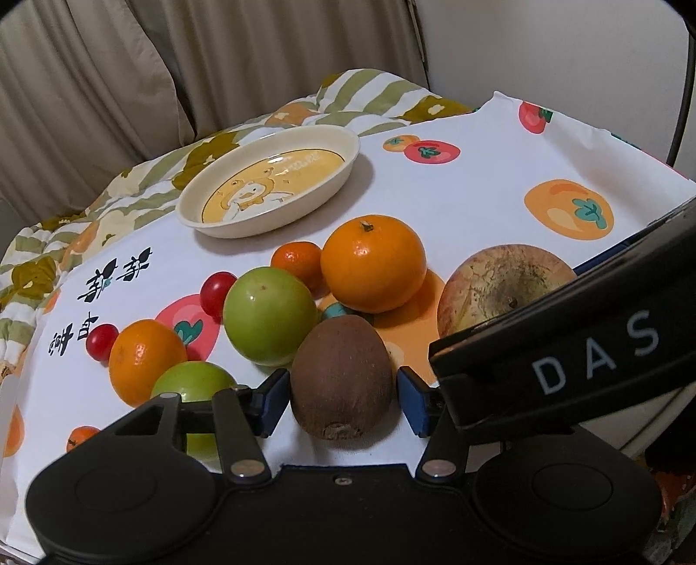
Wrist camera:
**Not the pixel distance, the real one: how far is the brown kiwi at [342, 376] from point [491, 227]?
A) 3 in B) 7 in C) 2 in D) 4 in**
B)

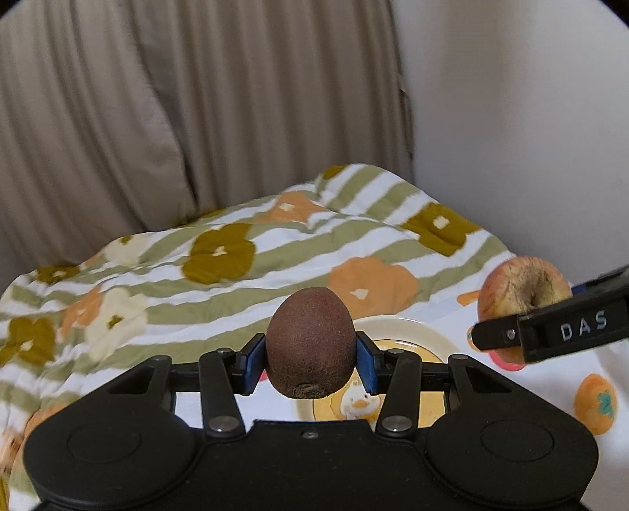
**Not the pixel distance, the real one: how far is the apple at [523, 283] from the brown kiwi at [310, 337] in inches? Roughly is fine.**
5 in.

